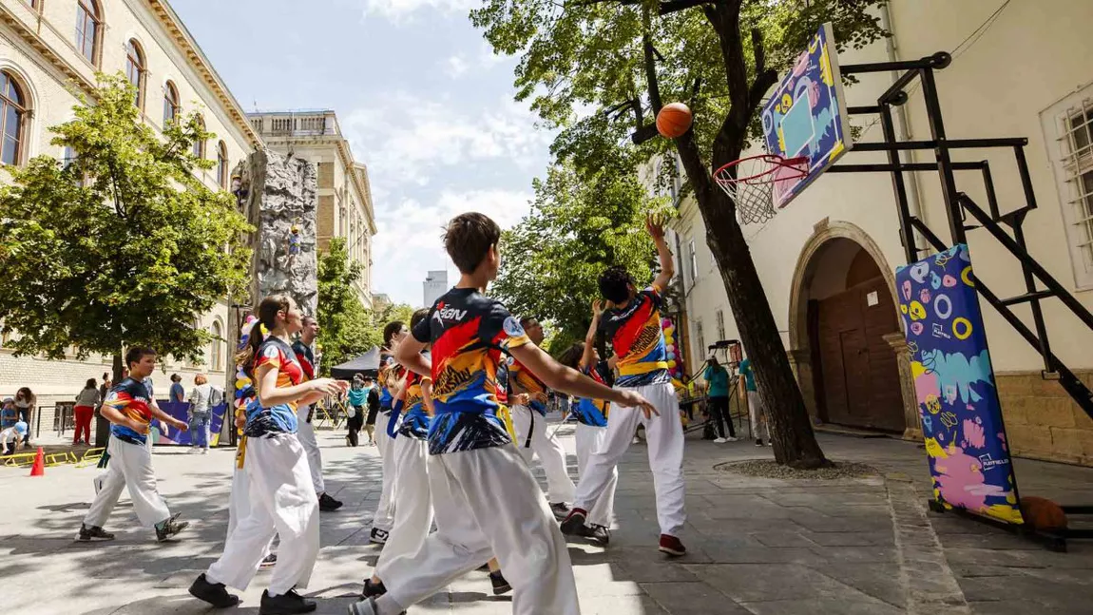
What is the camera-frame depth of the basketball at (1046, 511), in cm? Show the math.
Opposite edges: (1022, 513), (1066, 514)
Physical span across the view ≈ 30.0 cm
Span in pixels = √((1066 - 1022)² + (514 - 513)²) = 44 px
Focal length ≈ 610 px
Depth = focal length × physical span / span in pixels = 610 × 30.0 / 44 = 415.9 cm
